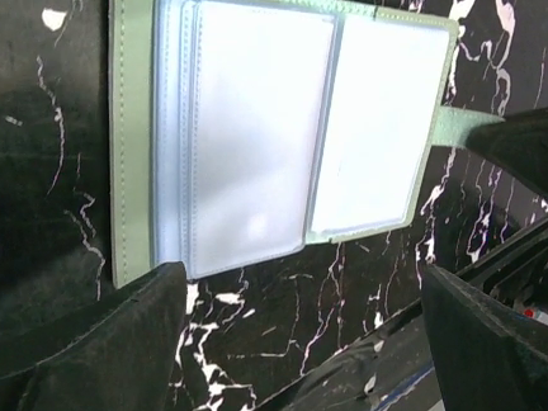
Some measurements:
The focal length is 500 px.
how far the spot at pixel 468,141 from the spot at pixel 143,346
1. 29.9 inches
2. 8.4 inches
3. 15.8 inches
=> 2. 8.4 inches
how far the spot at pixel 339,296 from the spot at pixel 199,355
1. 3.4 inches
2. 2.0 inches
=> 1. 3.4 inches
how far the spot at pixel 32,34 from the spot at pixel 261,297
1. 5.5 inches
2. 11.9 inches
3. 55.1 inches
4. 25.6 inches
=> 1. 5.5 inches
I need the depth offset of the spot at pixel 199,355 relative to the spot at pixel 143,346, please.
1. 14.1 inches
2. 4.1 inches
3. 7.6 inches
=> 2. 4.1 inches
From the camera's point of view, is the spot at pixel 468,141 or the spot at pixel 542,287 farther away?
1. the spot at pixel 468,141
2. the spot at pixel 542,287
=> 2. the spot at pixel 542,287
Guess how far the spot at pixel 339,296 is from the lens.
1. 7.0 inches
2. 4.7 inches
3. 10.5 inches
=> 3. 10.5 inches
